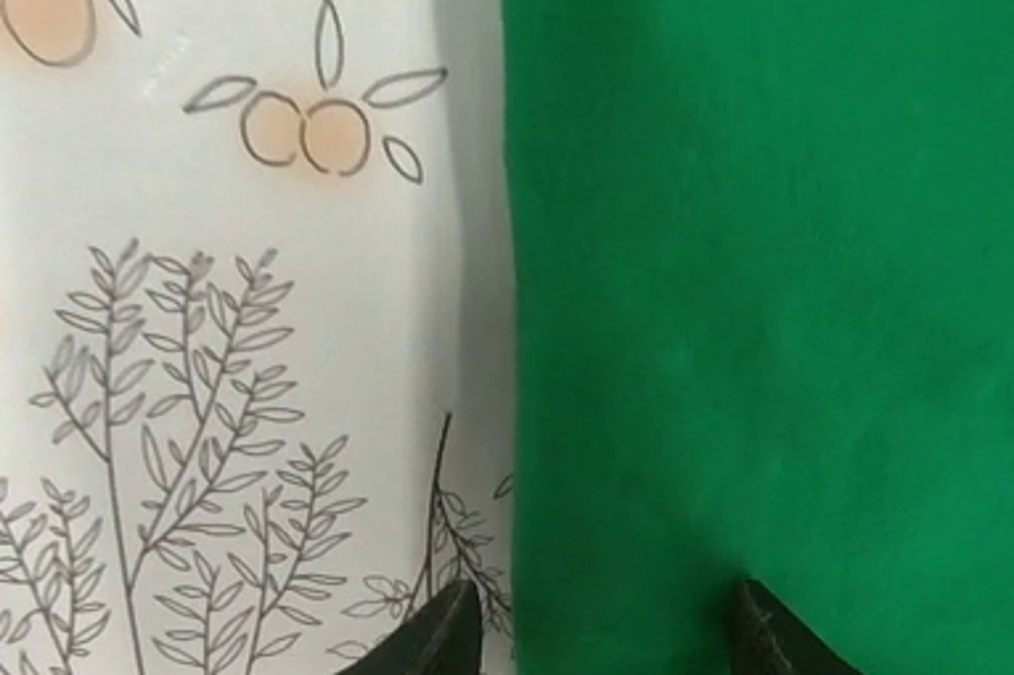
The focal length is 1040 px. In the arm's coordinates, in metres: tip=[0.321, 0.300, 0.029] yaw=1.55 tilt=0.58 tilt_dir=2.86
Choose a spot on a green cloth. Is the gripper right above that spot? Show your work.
Green cloth: at (986, 178)
Where the gripper would land: (593, 578)
Gap right in the image ≈ 0.054 m
Gap up in the image ≈ 0.058 m
Image right, in the arm's axes = (cos(yaw), sin(yaw)) = (cos(1.55), sin(1.55)) = (0.021, 1.000)
Image up, in the arm's axes = (-sin(yaw), cos(yaw)) = (-1.000, 0.021)
Move = gap right × image right + gap up × image up = 0.054 × (0.021, 1.000) + 0.058 × (-1.000, 0.021) = (-0.057, 0.055) m
Target = tip + move = (0.321, 0.300) + (-0.057, 0.055) = (0.264, 0.355) m
Length of the move = √((-0.057)² + 0.055²) = 0.079 m
Lined up (within 0.02 m)? 0.079 ≥ 0.02, so no
